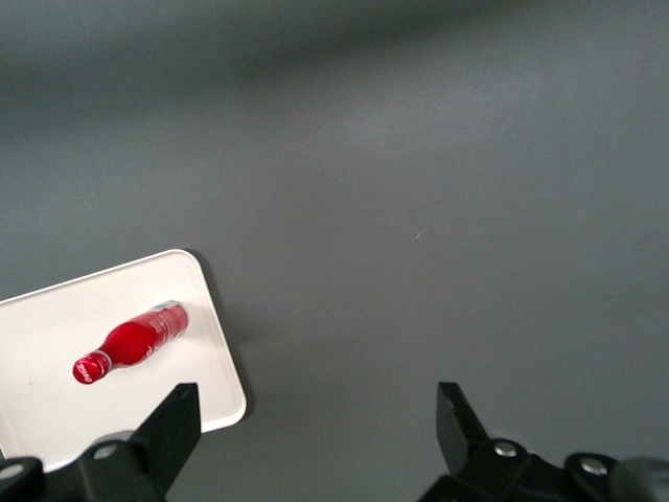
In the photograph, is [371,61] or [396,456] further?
[396,456]

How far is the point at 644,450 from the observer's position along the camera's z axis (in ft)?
1.91

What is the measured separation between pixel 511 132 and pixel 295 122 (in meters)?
0.29

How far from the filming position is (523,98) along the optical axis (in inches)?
20.89

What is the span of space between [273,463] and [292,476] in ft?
0.11

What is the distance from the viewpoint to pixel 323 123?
0.54m

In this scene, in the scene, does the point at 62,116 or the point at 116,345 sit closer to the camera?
the point at 116,345

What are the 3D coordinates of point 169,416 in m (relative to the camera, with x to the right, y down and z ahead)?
(-0.050, 0.049, 0.119)

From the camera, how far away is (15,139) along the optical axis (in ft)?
1.81

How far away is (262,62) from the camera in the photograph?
1.748 feet

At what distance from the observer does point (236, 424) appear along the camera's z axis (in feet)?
1.94

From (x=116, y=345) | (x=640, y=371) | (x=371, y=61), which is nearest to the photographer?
(x=116, y=345)

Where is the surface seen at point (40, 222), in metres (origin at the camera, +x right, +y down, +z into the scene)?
(-0.423, -0.042, 0.565)

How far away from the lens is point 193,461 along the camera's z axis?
23.66 inches

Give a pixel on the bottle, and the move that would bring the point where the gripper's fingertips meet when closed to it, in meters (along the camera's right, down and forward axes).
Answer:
[131, 342], offset (-0.225, 0.049, 0.297)

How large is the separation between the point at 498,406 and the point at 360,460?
217mm

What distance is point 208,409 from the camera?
58.9cm

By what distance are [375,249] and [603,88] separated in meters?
0.37
